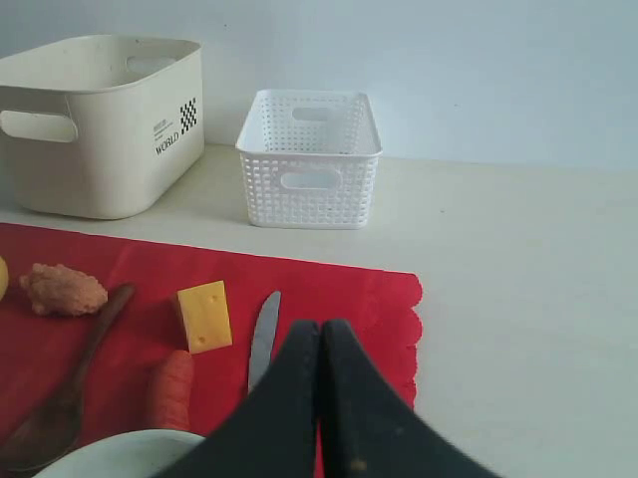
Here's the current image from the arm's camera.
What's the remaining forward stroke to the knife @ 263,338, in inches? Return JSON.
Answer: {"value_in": 8.6}
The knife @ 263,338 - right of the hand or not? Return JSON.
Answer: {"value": false}
